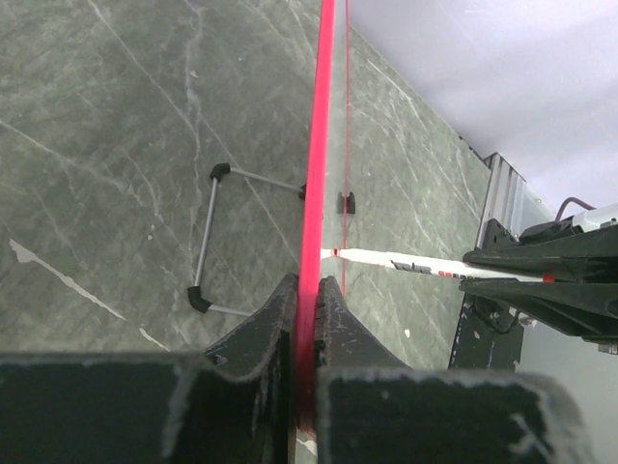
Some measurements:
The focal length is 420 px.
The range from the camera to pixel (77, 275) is 32.7cm.
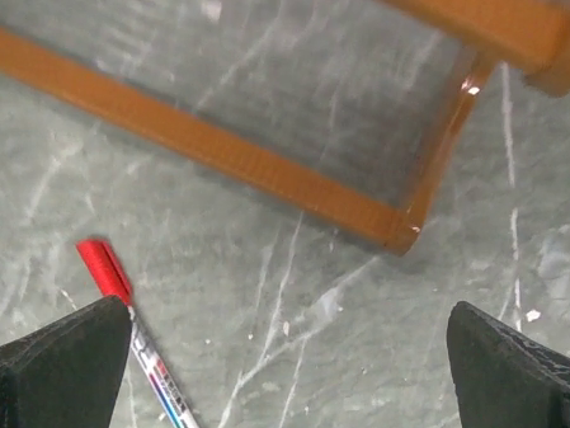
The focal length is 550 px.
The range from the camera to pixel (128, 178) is 31.0cm.
